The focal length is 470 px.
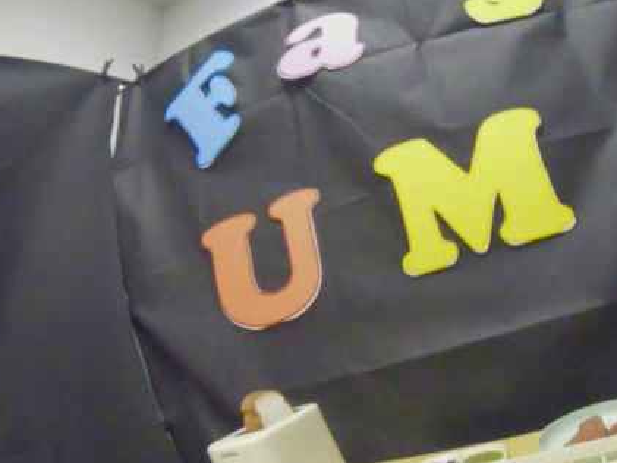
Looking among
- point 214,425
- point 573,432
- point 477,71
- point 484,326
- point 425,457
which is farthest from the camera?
point 214,425

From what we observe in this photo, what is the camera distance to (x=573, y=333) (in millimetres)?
731

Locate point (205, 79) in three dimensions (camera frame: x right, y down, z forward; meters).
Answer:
(-0.337, -0.484, 1.250)

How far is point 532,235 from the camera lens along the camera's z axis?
81.3 centimetres

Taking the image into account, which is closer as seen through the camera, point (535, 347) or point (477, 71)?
point (535, 347)

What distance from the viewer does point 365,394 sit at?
35.71 inches

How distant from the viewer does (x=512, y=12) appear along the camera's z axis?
923mm

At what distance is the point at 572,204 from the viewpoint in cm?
78.8

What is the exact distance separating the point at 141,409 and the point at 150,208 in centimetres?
55.1

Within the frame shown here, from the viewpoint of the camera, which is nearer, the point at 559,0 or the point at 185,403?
the point at 559,0

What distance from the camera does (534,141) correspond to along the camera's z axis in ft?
2.773

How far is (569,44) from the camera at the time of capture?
33.48 inches

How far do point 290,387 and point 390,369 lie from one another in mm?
242

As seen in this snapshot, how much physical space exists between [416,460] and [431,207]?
0.554 meters

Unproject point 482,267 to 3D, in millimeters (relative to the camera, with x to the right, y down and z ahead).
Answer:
(328, 76, 845)

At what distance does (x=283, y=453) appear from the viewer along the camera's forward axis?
1.950ft

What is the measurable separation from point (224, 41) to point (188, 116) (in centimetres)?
26.9
